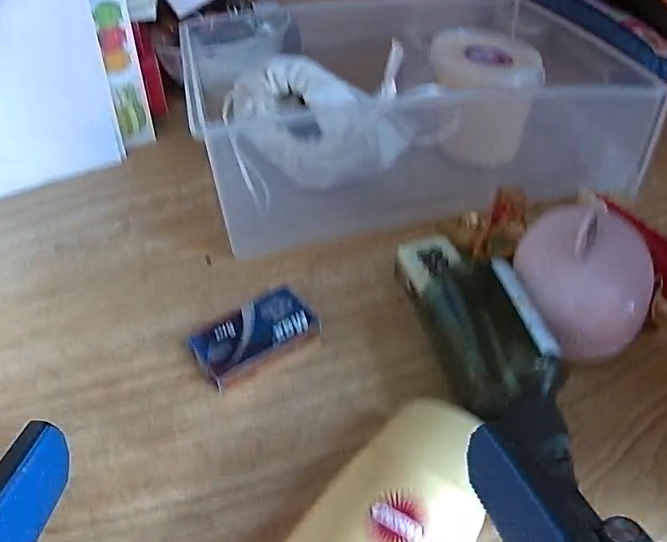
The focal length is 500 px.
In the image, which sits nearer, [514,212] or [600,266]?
[600,266]

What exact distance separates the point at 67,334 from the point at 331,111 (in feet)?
0.48

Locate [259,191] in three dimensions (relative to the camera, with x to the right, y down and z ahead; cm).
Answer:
(-3.1, -3.4, 20.6)

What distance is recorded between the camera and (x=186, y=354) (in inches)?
7.60

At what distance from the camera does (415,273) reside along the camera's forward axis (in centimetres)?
20.6

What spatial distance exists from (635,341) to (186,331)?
0.20 meters

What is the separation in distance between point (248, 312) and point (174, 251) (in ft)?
0.21

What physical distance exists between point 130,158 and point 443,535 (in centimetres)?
28.3

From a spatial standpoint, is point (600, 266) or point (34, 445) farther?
point (600, 266)

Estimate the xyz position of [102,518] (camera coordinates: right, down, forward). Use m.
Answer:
(-0.076, 0.085, 0.141)

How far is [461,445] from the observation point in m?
0.14

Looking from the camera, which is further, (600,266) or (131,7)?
(131,7)

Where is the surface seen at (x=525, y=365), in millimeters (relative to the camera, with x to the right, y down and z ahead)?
(60, 28, 145)

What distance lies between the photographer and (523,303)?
16.2cm

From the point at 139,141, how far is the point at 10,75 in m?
0.10

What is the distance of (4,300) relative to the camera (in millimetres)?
211

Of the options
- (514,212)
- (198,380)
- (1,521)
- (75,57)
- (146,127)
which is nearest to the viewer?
(1,521)

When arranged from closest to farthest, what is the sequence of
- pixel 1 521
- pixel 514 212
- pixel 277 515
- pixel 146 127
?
pixel 1 521, pixel 277 515, pixel 514 212, pixel 146 127

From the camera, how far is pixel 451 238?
9.24 inches

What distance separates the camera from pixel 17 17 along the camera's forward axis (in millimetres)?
213

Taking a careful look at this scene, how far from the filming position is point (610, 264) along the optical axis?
0.540ft

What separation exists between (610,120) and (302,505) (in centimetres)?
23.5

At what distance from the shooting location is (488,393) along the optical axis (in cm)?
14.5
